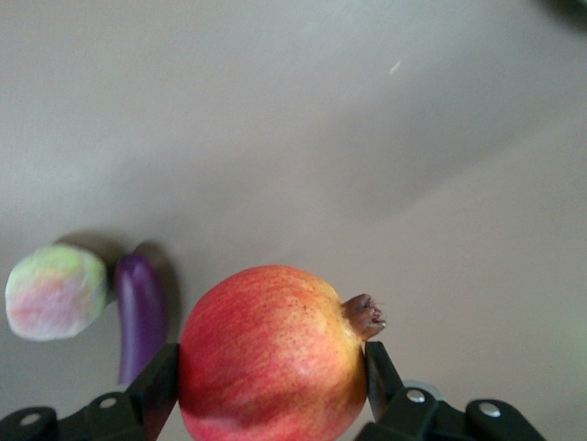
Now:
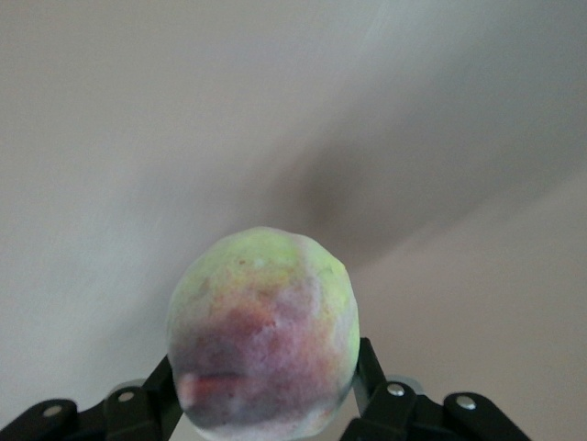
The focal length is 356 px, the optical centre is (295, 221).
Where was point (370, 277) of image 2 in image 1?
[232, 163]
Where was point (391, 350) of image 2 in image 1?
[243, 226]
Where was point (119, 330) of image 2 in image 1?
[17, 180]
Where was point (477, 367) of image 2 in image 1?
[306, 248]
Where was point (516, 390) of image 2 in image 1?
[332, 270]
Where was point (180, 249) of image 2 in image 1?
[81, 115]
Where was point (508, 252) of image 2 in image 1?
[332, 159]
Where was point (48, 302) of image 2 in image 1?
out of view
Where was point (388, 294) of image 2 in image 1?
[245, 179]
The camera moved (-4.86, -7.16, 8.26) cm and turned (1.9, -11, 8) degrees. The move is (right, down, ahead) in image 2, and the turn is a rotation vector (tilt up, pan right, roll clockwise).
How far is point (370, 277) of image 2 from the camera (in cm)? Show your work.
In image 1: (232, 163)
Lens distortion: small
With the camera's turn undone = (232, 163) rotated by (-1.9, 11, -8) degrees = (294, 180)
Parallax in y = 180 - 277 = -97 px
Pixels from centre = 180 - 221 = -41 px
Depth = (focal length · move down - pixels from centre · move ahead) / parallax = (356 · (-7.16) - (-41) · 8.26) / (-97) = (-2548.96 - (-338.66)) / (-97) = -2210.3 / (-97) = 22.8 cm
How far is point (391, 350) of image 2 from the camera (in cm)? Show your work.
In image 1: (243, 226)
Lens distortion: small
With the camera's turn undone = (243, 226) rotated by (-1.9, 11, -8) degrees = (314, 240)
Parallax in y = 240 - 350 = -110 px
Pixels from centre = 240 - 221 = 19 px
Depth = (focal length · move down - pixels from centre · move ahead) / parallax = (356 · (-7.16) - 19 · 8.26) / (-110) = (-2548.96 - 156.94) / (-110) = -2705.9 / (-110) = 24.6 cm
